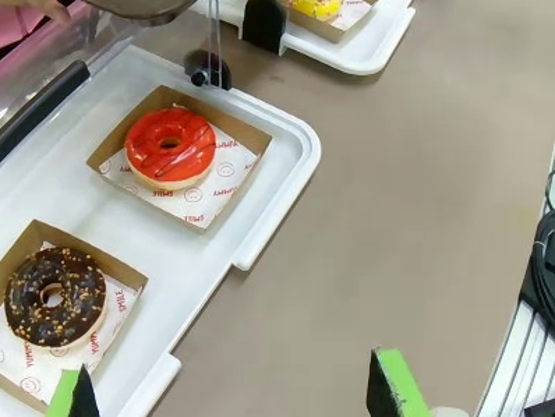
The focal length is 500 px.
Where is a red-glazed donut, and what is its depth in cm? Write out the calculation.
Location: (170, 144)
Endpoints: (126, 148), (215, 148)
Apparent size = 215 - 126 = 89 px
True size ≈ 8.9 cm
Distance = focal length × true size / apparent size = 500 × 8.9 / 89 = 50.0 cm
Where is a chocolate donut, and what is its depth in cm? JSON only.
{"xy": [56, 292], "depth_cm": 41.9}
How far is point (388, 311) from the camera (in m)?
0.450
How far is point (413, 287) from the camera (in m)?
0.463
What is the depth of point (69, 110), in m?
0.557
